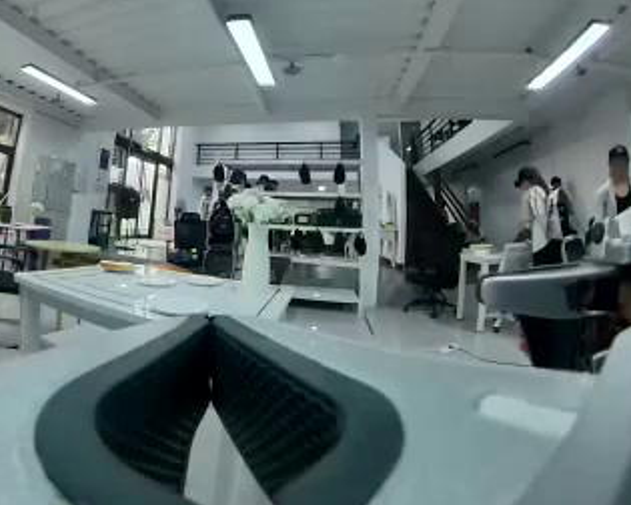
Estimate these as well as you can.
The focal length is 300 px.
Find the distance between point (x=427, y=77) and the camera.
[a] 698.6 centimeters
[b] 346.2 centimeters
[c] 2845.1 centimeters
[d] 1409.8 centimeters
b
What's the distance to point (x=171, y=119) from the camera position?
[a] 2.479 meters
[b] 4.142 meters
b
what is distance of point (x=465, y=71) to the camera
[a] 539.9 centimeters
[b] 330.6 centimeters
b
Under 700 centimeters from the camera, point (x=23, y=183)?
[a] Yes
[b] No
a
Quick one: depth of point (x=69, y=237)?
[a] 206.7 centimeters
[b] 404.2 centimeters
b
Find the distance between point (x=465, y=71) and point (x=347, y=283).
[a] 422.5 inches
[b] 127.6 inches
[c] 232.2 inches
b
